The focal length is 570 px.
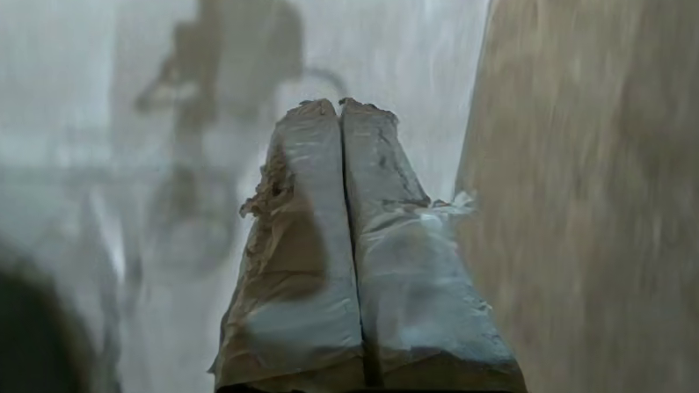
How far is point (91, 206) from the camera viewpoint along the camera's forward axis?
56.7cm

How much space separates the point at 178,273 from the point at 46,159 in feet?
0.640

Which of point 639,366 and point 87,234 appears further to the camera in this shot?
point 87,234

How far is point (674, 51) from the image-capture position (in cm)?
39.7

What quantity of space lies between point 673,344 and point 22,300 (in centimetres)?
60.4

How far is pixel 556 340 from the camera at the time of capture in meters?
0.547

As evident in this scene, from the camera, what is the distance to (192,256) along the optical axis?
0.629 meters

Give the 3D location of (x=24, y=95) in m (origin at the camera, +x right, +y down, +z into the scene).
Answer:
(-0.311, -0.095, 0.499)

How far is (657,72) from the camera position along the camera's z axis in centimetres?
41.3

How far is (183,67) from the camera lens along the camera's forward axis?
1.737 feet

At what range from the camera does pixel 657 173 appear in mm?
421

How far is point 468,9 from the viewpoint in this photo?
0.587 metres

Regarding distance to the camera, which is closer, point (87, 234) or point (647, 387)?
point (647, 387)

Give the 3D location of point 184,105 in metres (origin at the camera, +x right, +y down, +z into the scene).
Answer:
(-0.167, -0.090, 0.546)

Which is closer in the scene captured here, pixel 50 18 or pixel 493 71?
pixel 50 18

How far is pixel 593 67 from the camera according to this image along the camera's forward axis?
0.468 meters

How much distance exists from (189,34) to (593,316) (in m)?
0.436

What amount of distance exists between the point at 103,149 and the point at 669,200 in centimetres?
48.8

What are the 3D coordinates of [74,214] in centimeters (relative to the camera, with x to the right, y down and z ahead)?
(-29.1, 2.0, 56.8)

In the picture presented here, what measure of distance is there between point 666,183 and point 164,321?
532 mm

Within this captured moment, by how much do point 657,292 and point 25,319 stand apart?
58.4 cm
